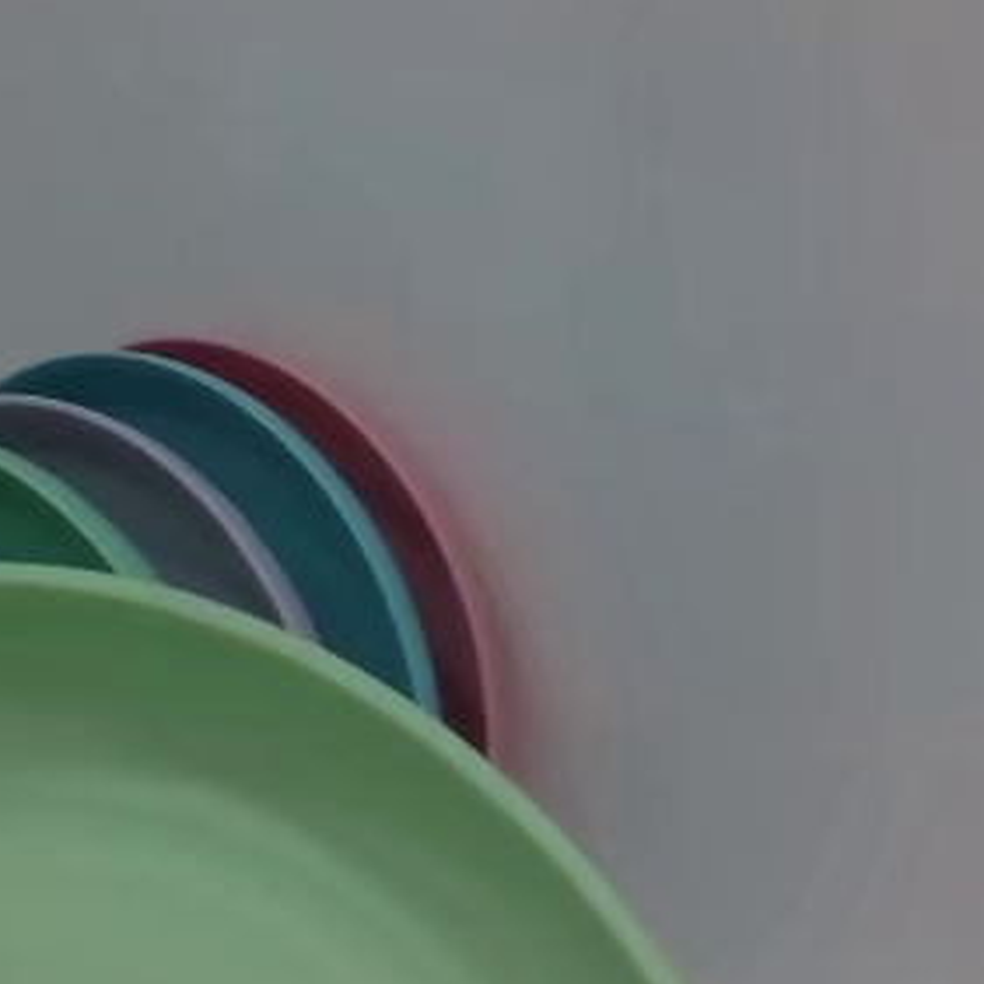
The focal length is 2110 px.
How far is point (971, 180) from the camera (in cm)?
45.9
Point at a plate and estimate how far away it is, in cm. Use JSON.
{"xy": [292, 495], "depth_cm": 54.2}
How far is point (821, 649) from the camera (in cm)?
51.8
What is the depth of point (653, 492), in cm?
53.0
